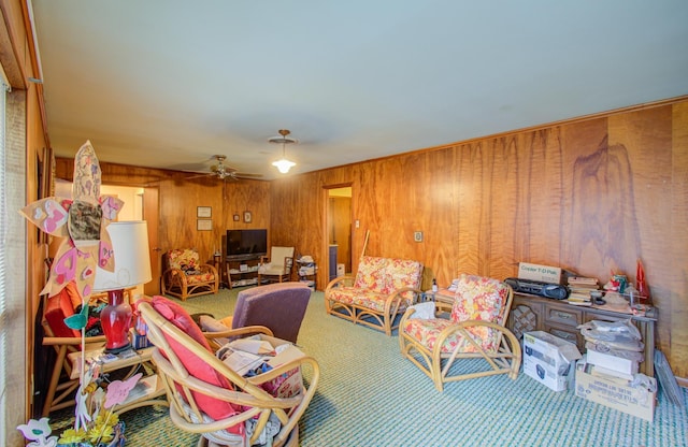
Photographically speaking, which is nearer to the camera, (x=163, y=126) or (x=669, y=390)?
(x=669, y=390)

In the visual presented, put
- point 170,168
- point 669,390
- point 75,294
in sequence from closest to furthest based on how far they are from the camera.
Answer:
point 669,390 < point 75,294 < point 170,168

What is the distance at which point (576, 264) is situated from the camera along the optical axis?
3.31 m

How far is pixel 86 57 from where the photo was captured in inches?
81.6

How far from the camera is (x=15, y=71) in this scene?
1387mm

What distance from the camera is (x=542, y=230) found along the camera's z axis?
3557mm

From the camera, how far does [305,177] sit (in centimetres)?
685

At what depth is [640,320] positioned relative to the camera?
258 centimetres

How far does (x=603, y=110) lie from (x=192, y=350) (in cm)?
408

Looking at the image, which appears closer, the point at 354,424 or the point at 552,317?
the point at 354,424

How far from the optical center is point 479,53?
2031mm

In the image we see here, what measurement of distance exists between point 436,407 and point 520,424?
0.59m

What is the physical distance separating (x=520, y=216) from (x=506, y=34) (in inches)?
97.1

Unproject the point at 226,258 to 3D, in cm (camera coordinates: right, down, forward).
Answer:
(-263, 78, 680)

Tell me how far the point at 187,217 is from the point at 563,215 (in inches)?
263

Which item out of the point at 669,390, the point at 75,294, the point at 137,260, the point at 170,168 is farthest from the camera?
the point at 170,168

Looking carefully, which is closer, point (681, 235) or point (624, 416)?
point (624, 416)

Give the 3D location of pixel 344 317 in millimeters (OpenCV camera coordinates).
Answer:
(8, 1436, 4645)

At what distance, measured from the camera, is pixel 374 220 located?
17.9ft

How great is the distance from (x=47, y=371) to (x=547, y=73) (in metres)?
4.63

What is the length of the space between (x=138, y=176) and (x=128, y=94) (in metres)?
3.97

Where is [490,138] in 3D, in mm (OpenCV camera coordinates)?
(1901, -1107, 3941)

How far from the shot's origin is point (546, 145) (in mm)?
3529
